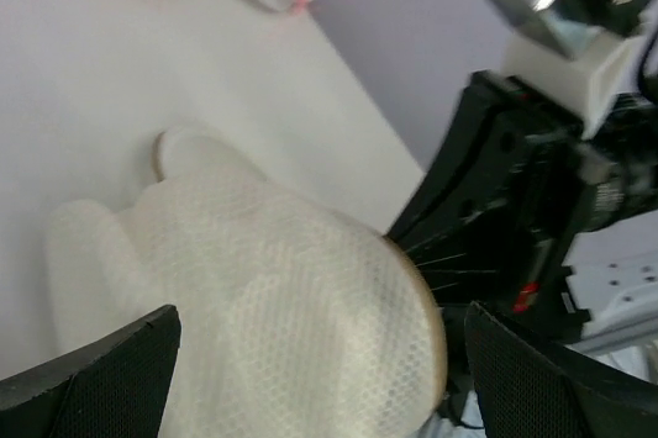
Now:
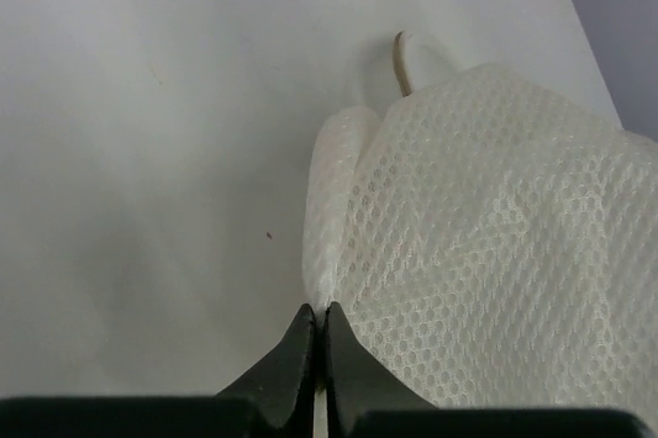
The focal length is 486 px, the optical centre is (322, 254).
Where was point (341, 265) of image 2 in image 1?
hidden
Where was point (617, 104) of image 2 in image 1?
[405, 133]
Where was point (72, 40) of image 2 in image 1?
out of view
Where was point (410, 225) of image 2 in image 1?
hidden
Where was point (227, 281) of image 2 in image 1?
hidden
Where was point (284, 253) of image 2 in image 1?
hidden
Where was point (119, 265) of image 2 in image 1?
out of view
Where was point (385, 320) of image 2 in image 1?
hidden
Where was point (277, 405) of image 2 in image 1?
on the gripper
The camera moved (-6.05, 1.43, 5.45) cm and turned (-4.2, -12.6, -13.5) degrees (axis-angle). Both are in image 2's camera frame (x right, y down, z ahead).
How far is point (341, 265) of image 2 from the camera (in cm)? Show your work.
Match in image 1: hidden, so can't triangulate
Estimated depth ≈ 15.9 cm
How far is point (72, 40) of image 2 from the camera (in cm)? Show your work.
Match in image 1: out of view, so can't triangulate
Estimated depth ≈ 21.5 cm
